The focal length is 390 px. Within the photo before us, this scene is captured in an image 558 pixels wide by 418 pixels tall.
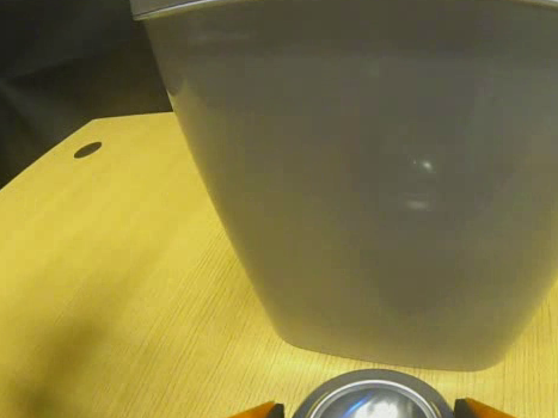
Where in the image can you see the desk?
(34, 311)

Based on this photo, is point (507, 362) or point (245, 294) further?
point (245, 294)

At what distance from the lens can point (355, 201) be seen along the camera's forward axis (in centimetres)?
12.2

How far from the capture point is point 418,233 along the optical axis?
123 mm

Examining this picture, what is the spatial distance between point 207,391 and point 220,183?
0.157 meters

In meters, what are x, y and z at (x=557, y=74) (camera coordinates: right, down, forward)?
(0.065, -0.041, 0.071)

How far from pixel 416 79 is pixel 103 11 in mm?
615

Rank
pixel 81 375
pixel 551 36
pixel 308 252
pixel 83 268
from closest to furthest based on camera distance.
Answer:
1. pixel 551 36
2. pixel 308 252
3. pixel 81 375
4. pixel 83 268

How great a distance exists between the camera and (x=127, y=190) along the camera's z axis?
41.7 centimetres

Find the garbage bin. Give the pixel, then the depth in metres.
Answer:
(397, 157), 0.105 metres

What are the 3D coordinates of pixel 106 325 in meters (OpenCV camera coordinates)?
(-0.142, 0.097, 0.269)

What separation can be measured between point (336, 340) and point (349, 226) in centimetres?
10.4

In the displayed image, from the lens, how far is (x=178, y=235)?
1.111ft

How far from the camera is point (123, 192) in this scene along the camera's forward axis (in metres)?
0.414

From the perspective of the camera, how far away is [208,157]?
0.136 m

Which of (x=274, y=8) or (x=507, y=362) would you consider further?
(x=507, y=362)

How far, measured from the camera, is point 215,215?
0.354 meters

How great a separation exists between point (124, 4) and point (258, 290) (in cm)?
55.0

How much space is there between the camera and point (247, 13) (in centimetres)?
8.8
